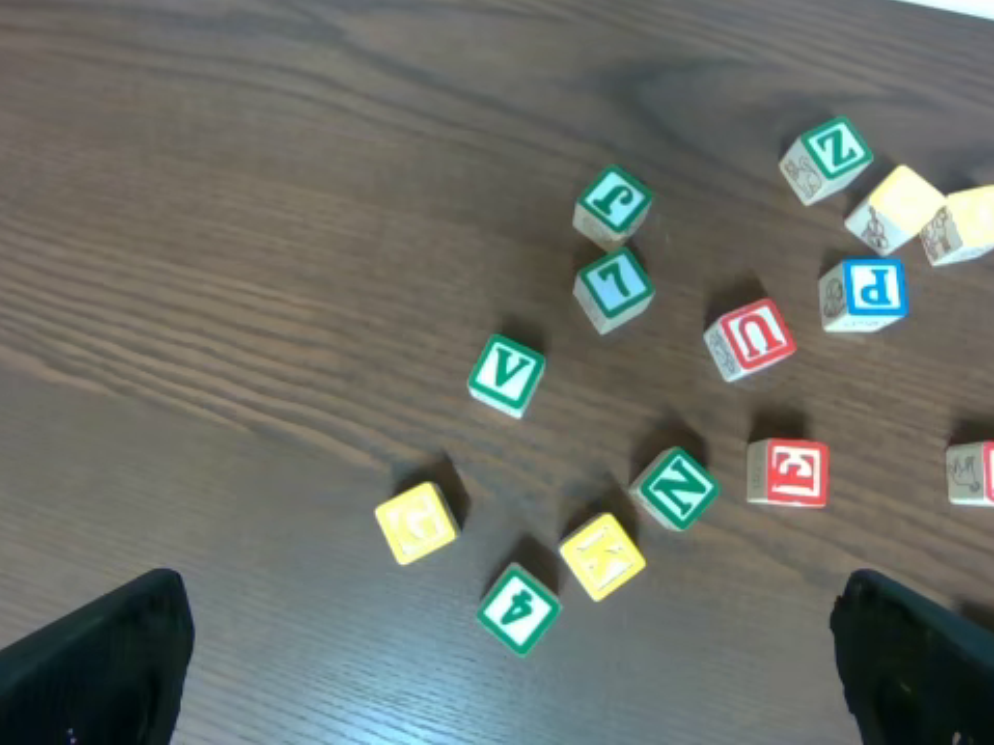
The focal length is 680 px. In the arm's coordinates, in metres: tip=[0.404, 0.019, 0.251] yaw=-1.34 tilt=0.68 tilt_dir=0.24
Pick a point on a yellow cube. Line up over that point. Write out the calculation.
Yellow cube: at (600, 555)
Spot straight below the gripper: (504, 551)
Gap right in the picture: about 0.045 m
Gap up in the picture: about 0.000 m
Picture right, in the arm's axes = (cos(yaw), sin(yaw)) = (cos(-1.34), sin(-1.34)) = (0.229, -0.973)
Picture up, in the arm's axes = (-sin(yaw), cos(yaw)) = (0.973, 0.229)
Move = gap right * picture right + gap up * picture up = 0.045 * (0.229, -0.973) + 0.000 * (0.973, 0.229) = (0.010, -0.044) m
New position = tip + move = (0.404, 0.019) + (0.010, -0.044) = (0.414, -0.025) m
Distance to move = sqrt(0.010^2 + (-0.044)^2) = 0.045 m
Lined up to begin with (within 0.02 m)? 0.045 >= 0.02, so no
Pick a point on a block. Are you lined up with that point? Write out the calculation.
Block: at (826, 156)
Spot straight below the gripper: (504, 551)
Gap right in the picture: about 0.167 m
Gap up in the picture: about 0.205 m
Picture right, in the arm's axes = (cos(yaw), sin(yaw)) = (cos(-1.34), sin(-1.34)) = (0.229, -0.973)
Picture up, in the arm's axes = (-sin(yaw), cos(yaw)) = (0.973, 0.229)
Move = gap right * picture right + gap up * picture up = 0.167 * (0.229, -0.973) + 0.205 * (0.973, 0.229) = (0.238, -0.116) m
New position = tip + move = (0.404, 0.019) + (0.238, -0.116) = (0.642, -0.097) m
Distance to move = sqrt(0.238^2 + (-0.116)^2) = 0.265 m
Lined up (within 0.02 m)? 0.265 >= 0.02, so no
